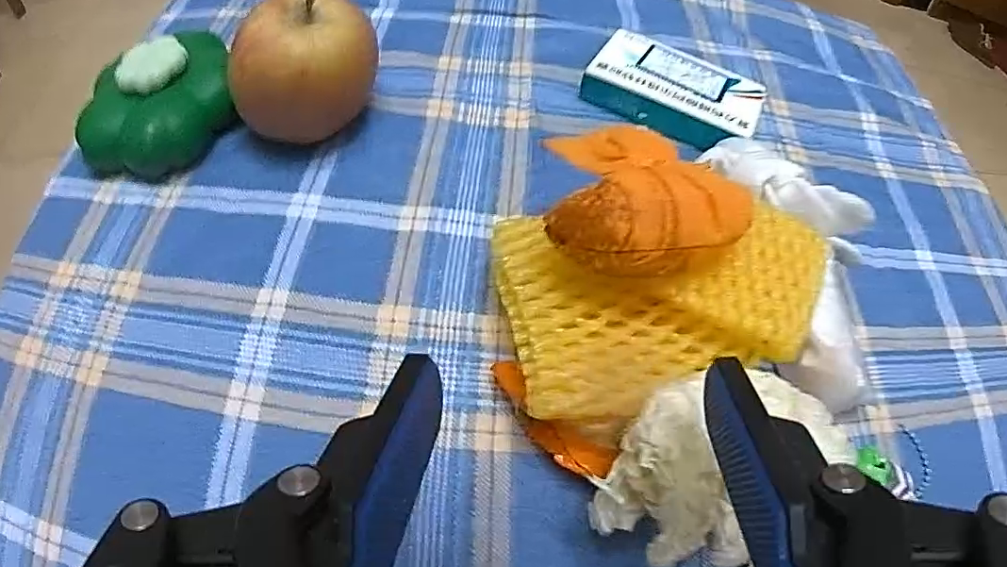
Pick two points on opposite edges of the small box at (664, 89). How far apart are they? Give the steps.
Physical size ≈ 8.8 cm
Edges: (592, 60), (755, 126)
Apparent size = √((755 − 592)² + (126 − 60)²) = 176 px
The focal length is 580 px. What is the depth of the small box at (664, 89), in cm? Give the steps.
Depth = focal length × physical size ÷ apparent size = 580 × 8.8 ÷ 176 = 29.0 cm
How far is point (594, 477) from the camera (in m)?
0.165
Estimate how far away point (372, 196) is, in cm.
22.9
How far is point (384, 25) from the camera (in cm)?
30.8
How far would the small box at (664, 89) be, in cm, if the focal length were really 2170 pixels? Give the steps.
Depth = focal length × physical size ÷ apparent size = 2170 × 8.8 ÷ 176 = 108.5 cm
